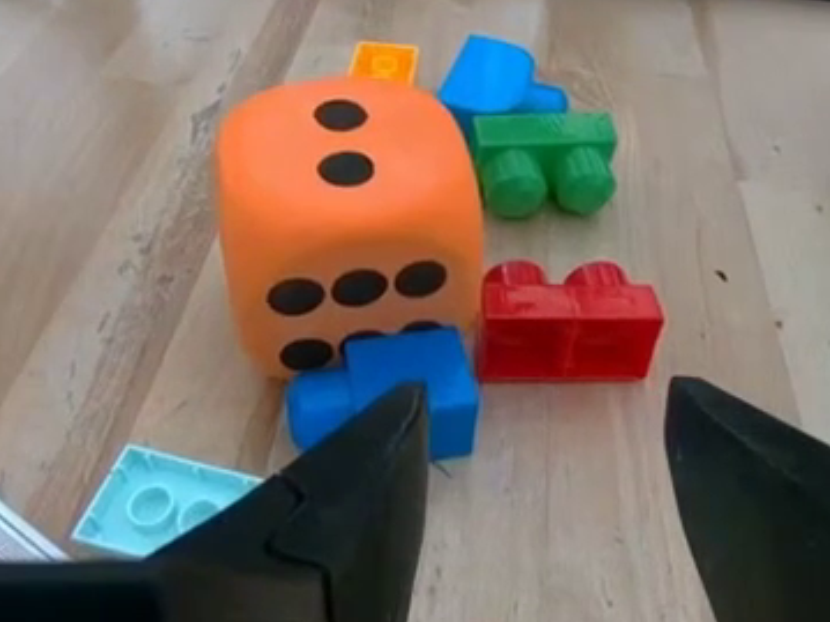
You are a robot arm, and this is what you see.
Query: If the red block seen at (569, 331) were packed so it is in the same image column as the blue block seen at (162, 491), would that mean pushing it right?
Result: No
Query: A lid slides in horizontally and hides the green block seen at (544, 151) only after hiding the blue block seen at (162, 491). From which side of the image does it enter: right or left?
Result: Left
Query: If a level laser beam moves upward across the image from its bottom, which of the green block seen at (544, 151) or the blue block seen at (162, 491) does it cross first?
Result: The blue block
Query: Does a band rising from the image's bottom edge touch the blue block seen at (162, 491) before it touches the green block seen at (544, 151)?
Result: Yes
